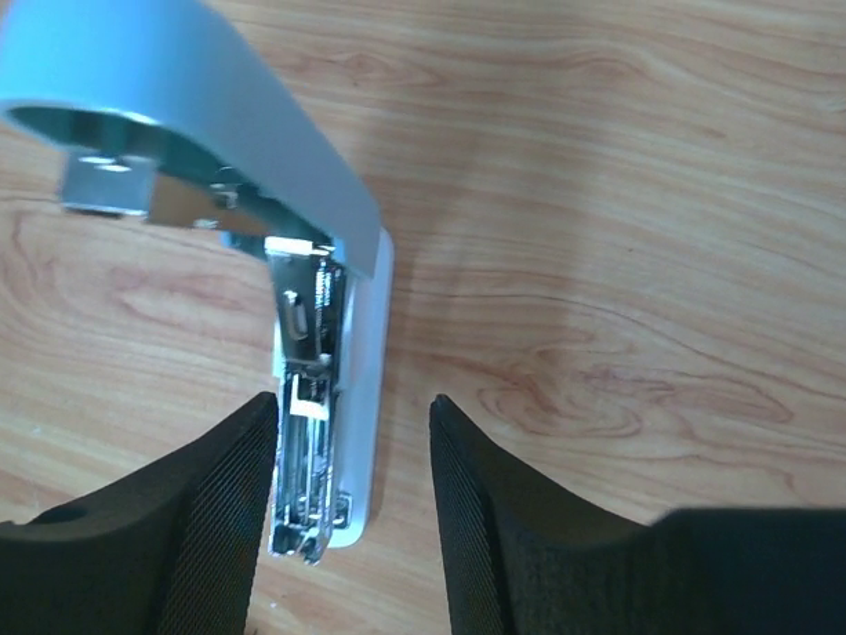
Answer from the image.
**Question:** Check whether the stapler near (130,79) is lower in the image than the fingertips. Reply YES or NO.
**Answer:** NO

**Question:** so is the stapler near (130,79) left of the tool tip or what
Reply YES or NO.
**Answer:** YES

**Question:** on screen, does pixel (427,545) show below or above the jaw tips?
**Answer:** below

